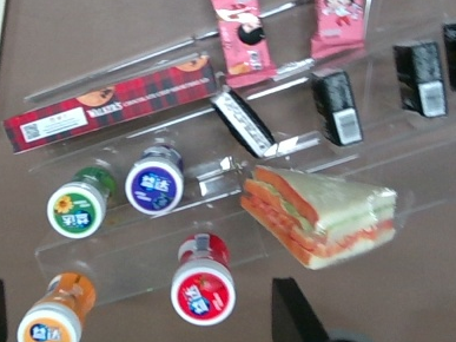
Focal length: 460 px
Imagine a barrier running down the right edge of the frame. Which would be nearer to it sideways, the sandwich at (326, 219) or the pink snack packet at (235, 2)? Format: JSON
Answer: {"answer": "the sandwich"}
Seen from the camera, is the motion right or left when the hand shifts sideways from where the sandwich at (326, 219) is to where the pink snack packet at (235, 2) is? Format: JSON
Answer: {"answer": "left"}
Would the pink snack packet at (235, 2) need a longer hook than the sandwich at (326, 219) to pull it in to the camera? Format: JSON
Answer: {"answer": "yes"}
